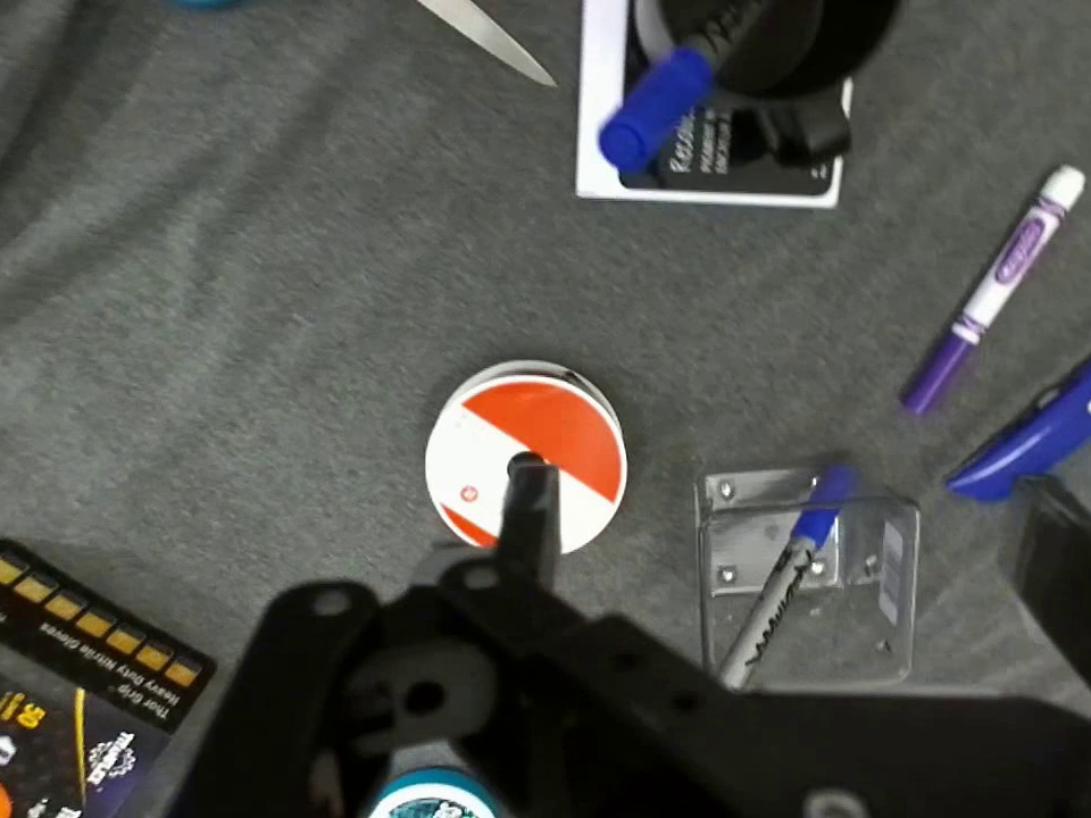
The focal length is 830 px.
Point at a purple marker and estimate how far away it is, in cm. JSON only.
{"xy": [994, 290], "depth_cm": 41.8}
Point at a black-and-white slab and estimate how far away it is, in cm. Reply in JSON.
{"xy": [717, 164], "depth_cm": 39.5}
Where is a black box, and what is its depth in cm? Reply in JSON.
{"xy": [40, 681], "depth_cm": 40.2}
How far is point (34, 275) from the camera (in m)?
0.397
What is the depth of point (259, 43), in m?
0.372
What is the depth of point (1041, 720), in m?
0.092
